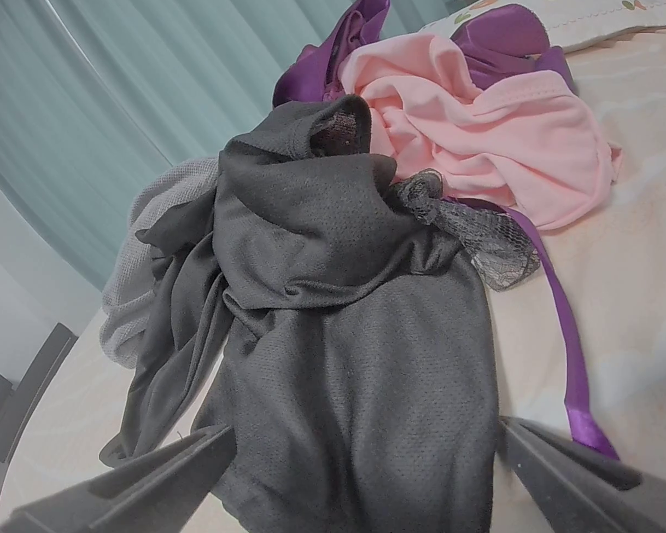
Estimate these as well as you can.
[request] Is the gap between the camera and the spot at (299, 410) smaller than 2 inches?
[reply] no
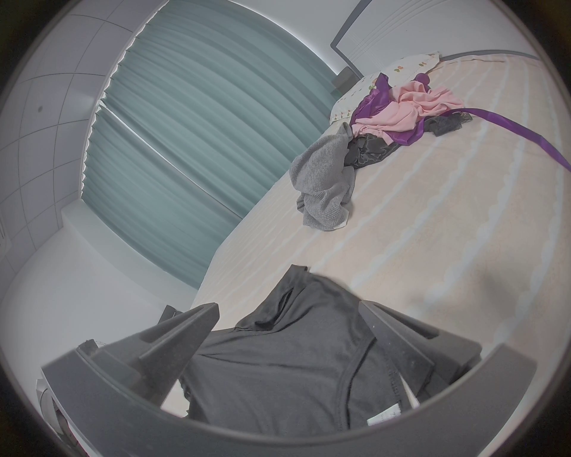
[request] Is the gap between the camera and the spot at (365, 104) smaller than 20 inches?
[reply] yes
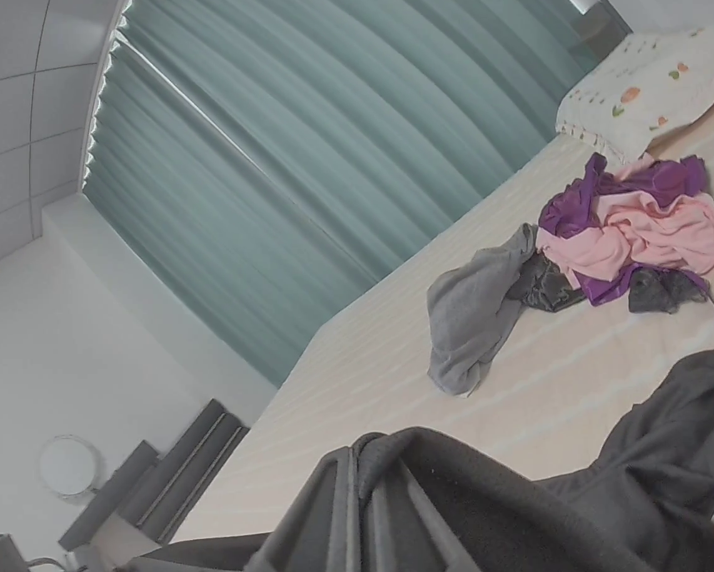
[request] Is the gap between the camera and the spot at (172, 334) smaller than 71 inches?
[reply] no
